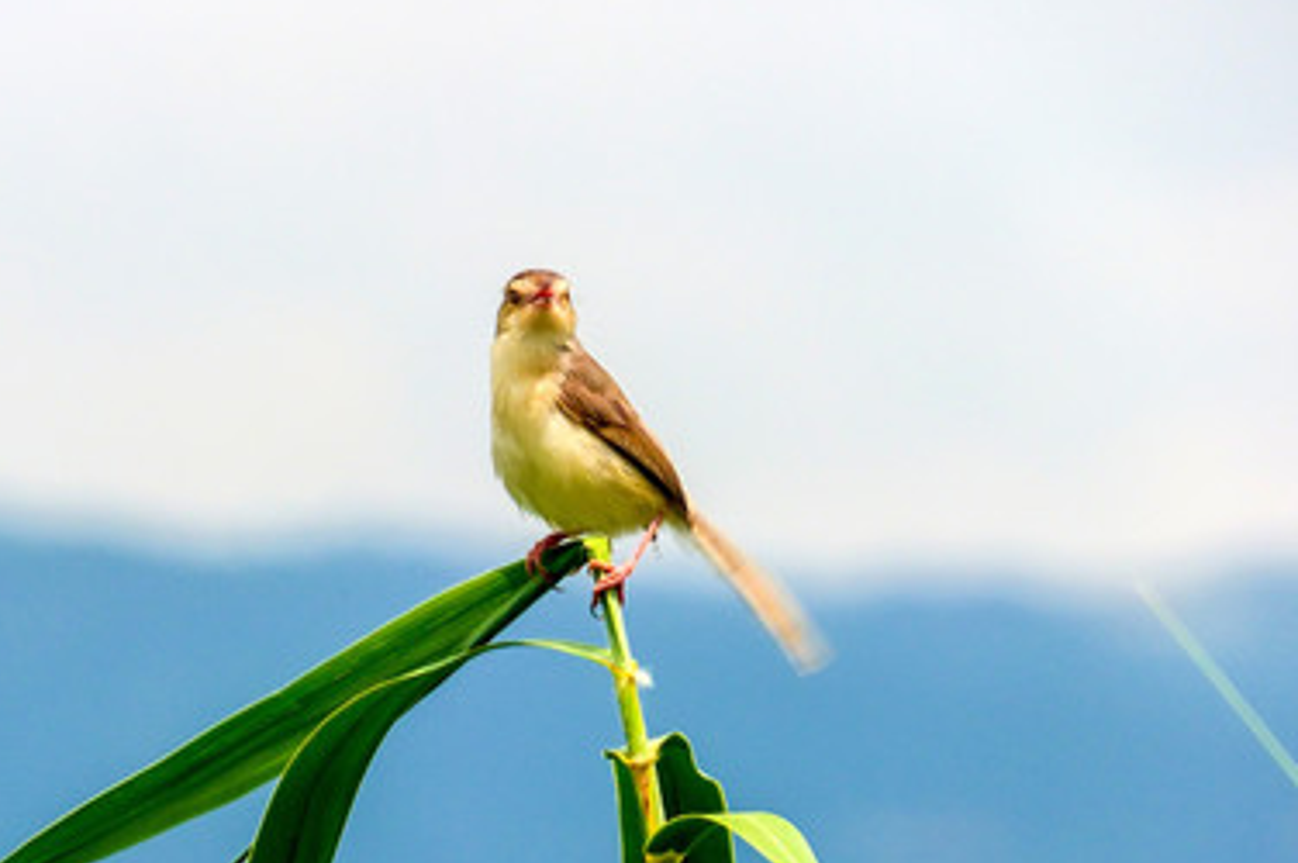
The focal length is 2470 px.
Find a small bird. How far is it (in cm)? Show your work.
Location: (602, 457)
Edges: (498, 308), (802, 671)
Apparent size = √((802 − 498)² + (671 − 308)²) = 473 px
True size ≈ 11.0 cm
Distance = focal length × true size / apparent size = 2470 × 11.0 / 473 = 57.4 cm
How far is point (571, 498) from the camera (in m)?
0.567
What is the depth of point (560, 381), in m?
0.587
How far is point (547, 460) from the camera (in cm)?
57.1
